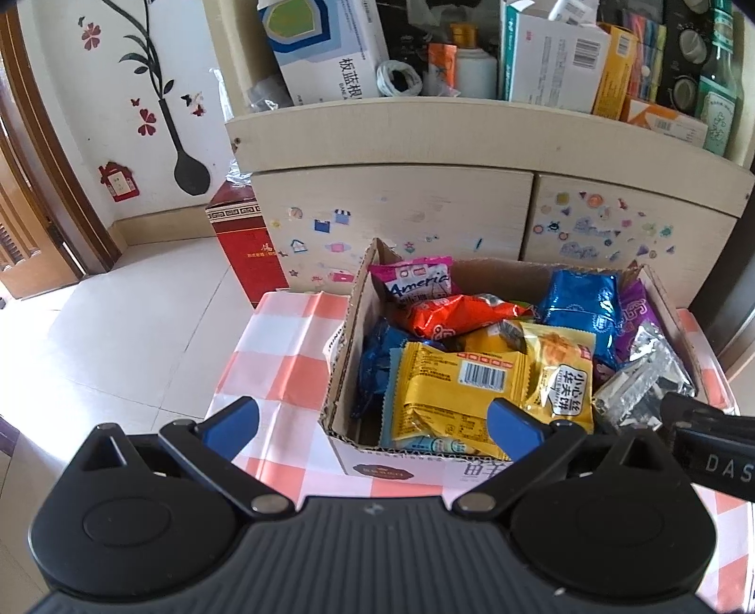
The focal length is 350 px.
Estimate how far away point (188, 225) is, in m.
0.992
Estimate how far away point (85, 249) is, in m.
0.940
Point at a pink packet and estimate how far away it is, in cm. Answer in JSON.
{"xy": [415, 281], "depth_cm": 30.3}
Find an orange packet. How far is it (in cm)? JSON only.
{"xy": [453, 314], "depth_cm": 27.2}
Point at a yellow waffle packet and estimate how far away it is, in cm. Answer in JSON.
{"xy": [562, 373], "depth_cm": 22.4}
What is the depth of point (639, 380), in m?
0.201
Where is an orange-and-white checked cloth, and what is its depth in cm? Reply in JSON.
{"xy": [279, 340], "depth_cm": 36.3}
